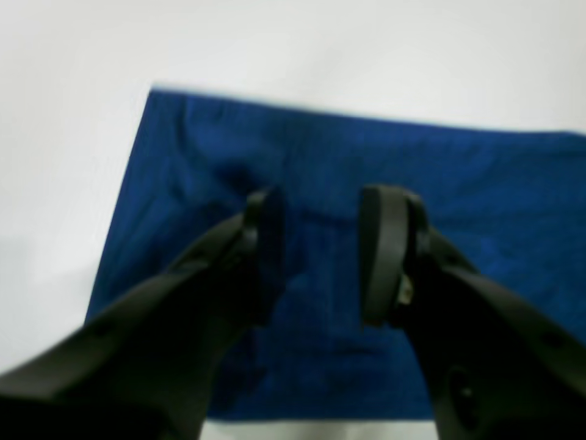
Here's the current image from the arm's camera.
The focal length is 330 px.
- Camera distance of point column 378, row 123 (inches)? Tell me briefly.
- Point column 378, row 123 sits about 7.4 inches away.
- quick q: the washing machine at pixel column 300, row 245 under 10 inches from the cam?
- I'd need a view that shows the washing machine, and this one doesn't.
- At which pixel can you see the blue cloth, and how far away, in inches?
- column 484, row 214, 8.2 inches
